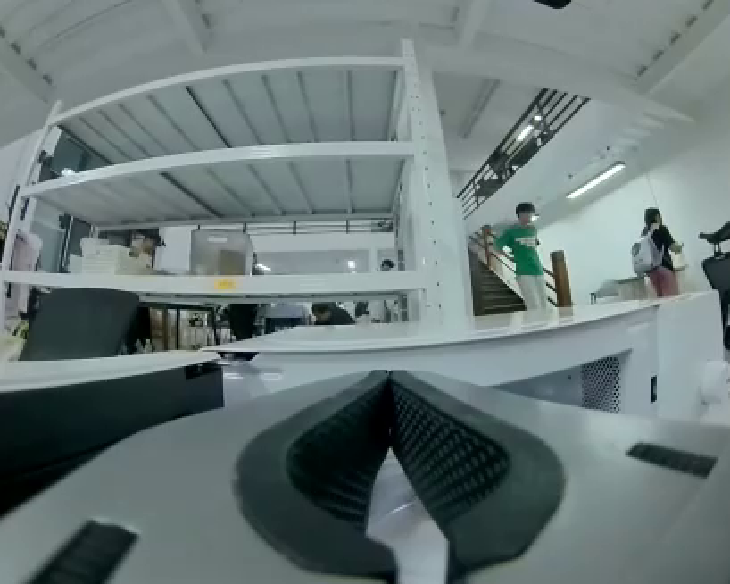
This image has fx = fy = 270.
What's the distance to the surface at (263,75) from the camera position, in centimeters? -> 82.7 cm
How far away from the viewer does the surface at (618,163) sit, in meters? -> 2.369 m
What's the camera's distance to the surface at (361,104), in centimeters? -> 103.1 cm
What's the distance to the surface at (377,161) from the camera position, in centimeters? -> 85.5 cm
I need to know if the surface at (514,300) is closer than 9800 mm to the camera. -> yes
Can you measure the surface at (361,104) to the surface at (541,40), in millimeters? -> 1760 mm
